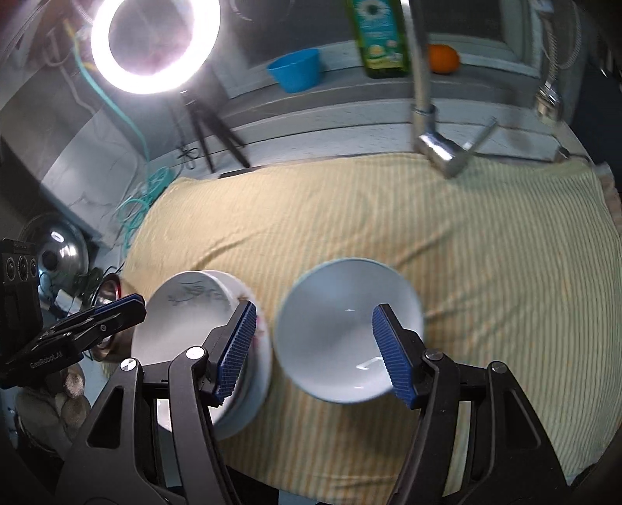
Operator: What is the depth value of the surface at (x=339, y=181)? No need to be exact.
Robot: Roughly 32 centimetres
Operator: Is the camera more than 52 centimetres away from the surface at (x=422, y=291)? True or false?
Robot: False
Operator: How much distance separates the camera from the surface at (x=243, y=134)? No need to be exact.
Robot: Roughly 50 centimetres
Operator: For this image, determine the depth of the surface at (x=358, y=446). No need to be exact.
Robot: Roughly 16 centimetres
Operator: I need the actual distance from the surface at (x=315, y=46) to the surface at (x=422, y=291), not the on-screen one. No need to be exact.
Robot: Roughly 54 centimetres
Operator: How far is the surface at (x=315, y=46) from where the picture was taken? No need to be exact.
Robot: Roughly 40 centimetres
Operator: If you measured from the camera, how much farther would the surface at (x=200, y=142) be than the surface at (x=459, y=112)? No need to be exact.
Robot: Roughly 10 centimetres
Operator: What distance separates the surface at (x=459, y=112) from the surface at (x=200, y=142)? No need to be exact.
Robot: Roughly 52 centimetres
